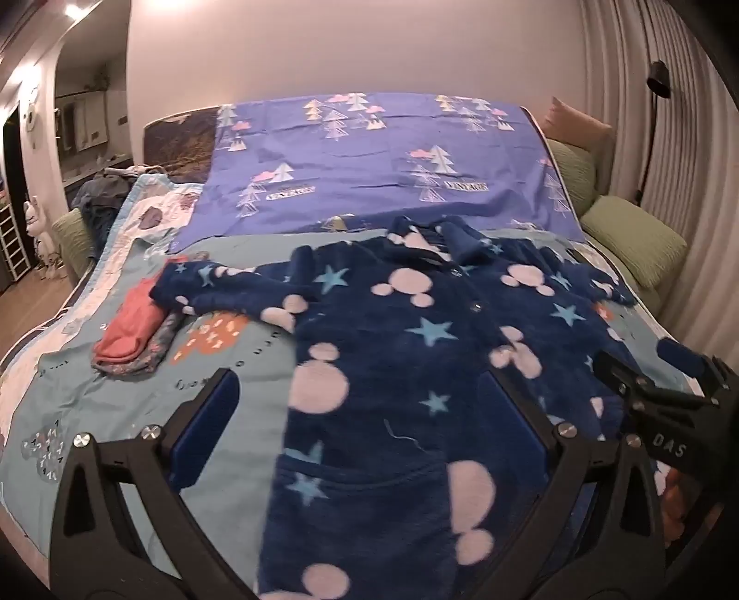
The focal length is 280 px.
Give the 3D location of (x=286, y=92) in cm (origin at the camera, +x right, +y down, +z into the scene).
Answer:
(-33.2, -91.7, 103.5)

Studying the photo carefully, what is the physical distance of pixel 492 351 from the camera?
0.247 meters

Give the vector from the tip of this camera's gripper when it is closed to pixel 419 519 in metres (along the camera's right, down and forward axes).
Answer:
(0.039, 0.111, 0.006)

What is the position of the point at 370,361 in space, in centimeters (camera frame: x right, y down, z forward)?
(1.1, 6.4, 25.9)

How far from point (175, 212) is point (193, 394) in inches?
35.08

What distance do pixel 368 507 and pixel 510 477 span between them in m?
0.103

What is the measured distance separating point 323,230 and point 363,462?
60.4 centimetres

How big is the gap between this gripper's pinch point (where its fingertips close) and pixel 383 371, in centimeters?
12.5

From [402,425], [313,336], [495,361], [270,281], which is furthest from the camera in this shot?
[270,281]

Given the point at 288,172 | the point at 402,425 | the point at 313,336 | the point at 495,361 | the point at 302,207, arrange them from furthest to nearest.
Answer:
1. the point at 288,172
2. the point at 302,207
3. the point at 313,336
4. the point at 495,361
5. the point at 402,425

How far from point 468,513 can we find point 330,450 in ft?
0.365

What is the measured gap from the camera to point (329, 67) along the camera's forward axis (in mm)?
980

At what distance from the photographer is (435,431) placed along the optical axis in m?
0.194

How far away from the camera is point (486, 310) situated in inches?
11.68

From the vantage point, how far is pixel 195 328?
1.344ft

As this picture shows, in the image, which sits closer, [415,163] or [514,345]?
[514,345]

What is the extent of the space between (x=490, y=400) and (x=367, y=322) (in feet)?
0.687

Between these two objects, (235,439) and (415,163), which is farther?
(415,163)

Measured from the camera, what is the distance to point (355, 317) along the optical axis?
12.29 inches

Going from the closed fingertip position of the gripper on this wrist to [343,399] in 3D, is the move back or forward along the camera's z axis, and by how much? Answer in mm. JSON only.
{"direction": "forward", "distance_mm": 95}

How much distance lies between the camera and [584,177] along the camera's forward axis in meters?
0.897

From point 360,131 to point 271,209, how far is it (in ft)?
1.530

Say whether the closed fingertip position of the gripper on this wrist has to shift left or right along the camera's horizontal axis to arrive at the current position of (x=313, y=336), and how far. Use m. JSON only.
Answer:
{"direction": "left", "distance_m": 0.047}

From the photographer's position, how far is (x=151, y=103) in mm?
977

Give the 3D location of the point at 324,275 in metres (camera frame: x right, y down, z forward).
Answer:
(-0.047, -0.024, 0.389)

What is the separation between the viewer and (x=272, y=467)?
19.2cm

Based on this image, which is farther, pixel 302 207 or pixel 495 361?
pixel 302 207
